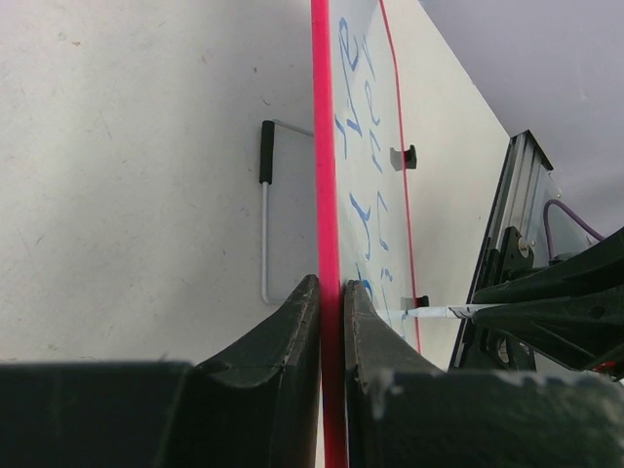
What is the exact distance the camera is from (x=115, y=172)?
27.6 centimetres

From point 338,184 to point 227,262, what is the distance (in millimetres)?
182

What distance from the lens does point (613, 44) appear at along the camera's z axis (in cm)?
53.1

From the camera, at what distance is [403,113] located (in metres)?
0.475

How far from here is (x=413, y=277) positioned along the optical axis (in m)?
0.424

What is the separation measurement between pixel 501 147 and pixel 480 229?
168mm

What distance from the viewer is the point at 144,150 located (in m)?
0.290

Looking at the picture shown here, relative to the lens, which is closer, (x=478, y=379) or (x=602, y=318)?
(x=478, y=379)

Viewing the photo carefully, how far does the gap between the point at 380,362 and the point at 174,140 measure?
0.267m

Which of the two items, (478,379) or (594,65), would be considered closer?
(478,379)

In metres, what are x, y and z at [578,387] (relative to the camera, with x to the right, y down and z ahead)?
(0.021, 0.012, 0.031)

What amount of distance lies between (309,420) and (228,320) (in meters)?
0.214

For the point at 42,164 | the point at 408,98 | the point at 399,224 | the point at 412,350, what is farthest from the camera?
the point at 408,98

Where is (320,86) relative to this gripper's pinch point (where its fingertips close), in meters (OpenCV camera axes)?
(-0.005, -0.070, -0.002)

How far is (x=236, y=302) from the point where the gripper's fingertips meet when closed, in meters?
0.172

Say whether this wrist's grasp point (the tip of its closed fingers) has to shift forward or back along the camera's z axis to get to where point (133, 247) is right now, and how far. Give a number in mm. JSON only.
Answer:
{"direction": "forward", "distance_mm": 124}

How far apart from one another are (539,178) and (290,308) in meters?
0.694

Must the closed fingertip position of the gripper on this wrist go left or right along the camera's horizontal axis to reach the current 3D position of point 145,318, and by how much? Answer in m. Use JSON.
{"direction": "left", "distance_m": 0.110}

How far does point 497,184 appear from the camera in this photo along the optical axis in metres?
0.585

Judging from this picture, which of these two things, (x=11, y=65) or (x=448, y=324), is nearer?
(x=11, y=65)

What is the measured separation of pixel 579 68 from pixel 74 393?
0.717m

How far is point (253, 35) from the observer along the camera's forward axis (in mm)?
366

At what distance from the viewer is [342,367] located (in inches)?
2.86

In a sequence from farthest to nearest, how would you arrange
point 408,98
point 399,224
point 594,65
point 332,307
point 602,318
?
point 594,65
point 408,98
point 399,224
point 602,318
point 332,307

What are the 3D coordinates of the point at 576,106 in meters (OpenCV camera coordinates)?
(0.408, -0.196, 0.614)

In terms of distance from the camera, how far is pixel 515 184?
61.5cm

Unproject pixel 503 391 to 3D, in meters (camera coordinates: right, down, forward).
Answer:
(0.015, 0.012, 0.031)
